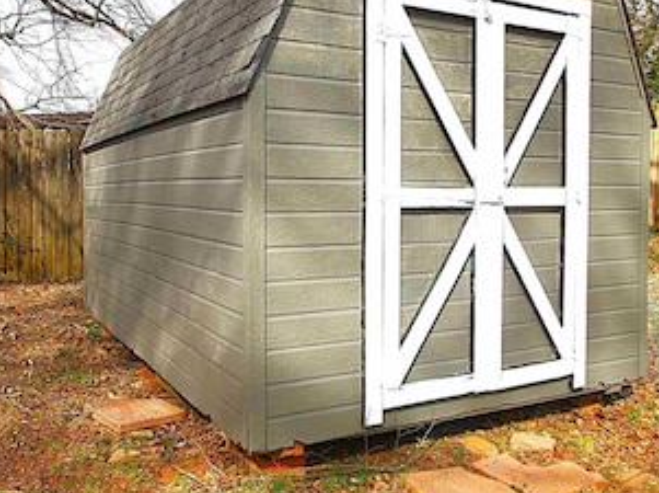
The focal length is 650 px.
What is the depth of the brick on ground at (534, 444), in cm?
348.4
